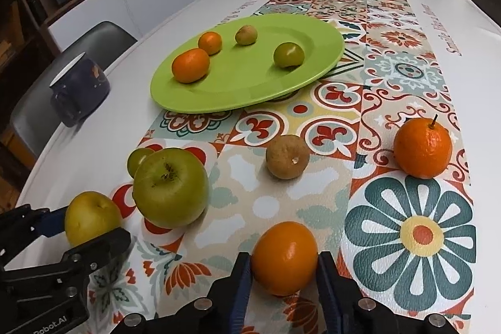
After spinning the image a full circle, would the green apple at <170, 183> lie right or left of centre?
[1] right [2] left
2
If the green apple were moved halfway toward the brown fruit at <288, 153>, would it then be right of the brown fruit at <288, 153> in the camera's view?
[1] no [2] yes
1
If y coordinates were measured upward from the bottom edge of the photo, which of the brown fruit at <288, 153> or the green-brown round fruit at <288, 54> would have the smaller y?
[1] the brown fruit [2] the green-brown round fruit
1
Suppose the green-brown round fruit at <288, 54> and the green apple were aligned directly in front of the lens, one behind the other. Which would be hidden, the green-brown round fruit at <288, 54> or the green apple?
[1] the green-brown round fruit [2] the green apple
1
If someone denied that the green apple is nearer the camera than the green-brown round fruit at <288, 54>, would they be right or wrong?
[1] wrong [2] right
1
